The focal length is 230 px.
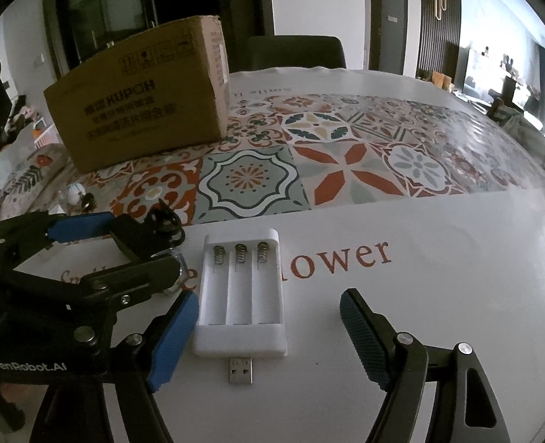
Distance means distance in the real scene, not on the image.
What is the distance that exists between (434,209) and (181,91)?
26.8cm

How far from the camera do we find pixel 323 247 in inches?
5.81

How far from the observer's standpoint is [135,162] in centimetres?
24.9

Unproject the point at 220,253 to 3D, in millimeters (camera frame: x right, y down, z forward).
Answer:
(-32, 19, 137)

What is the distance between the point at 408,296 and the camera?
0.388 ft

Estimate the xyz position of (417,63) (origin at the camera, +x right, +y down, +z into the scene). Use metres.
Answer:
(1.632, -1.792, 1.732)

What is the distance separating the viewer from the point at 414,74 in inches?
73.78

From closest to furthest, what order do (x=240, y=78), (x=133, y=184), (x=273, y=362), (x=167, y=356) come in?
(x=167, y=356)
(x=273, y=362)
(x=133, y=184)
(x=240, y=78)

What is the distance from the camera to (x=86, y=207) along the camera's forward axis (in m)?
0.191

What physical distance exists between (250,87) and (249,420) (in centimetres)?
50.7

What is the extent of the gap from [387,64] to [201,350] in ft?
11.718

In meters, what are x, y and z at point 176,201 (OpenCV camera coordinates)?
(-0.084, -0.018, 0.188)

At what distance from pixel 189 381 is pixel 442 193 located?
0.253 m

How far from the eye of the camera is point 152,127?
22.4cm

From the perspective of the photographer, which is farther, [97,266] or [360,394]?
[97,266]

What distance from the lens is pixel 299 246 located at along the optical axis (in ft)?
0.491

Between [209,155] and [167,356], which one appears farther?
[209,155]

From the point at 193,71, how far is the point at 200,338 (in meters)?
0.228

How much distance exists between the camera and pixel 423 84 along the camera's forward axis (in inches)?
20.97

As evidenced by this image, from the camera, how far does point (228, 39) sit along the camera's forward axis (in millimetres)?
1180

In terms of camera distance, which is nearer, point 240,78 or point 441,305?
point 441,305

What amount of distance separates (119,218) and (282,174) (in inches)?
5.50

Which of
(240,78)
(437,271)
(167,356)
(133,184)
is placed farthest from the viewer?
(240,78)
